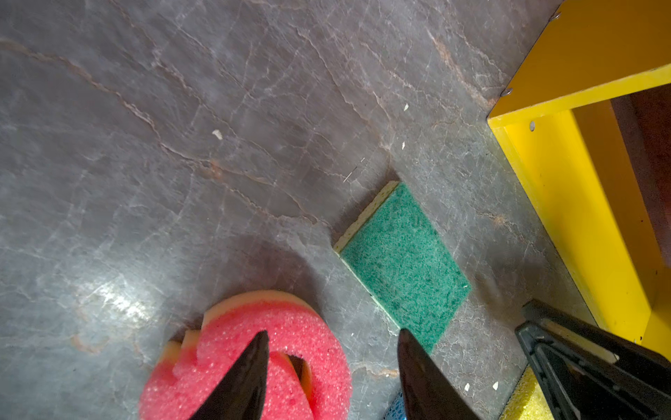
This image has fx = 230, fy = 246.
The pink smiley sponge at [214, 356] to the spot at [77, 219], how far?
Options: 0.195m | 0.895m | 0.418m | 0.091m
0.091m

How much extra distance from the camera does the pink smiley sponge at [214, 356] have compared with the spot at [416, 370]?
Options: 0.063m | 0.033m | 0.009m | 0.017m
0.033m

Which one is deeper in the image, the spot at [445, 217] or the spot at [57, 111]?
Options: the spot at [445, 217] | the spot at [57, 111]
the spot at [445, 217]

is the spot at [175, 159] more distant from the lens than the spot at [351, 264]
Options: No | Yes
No

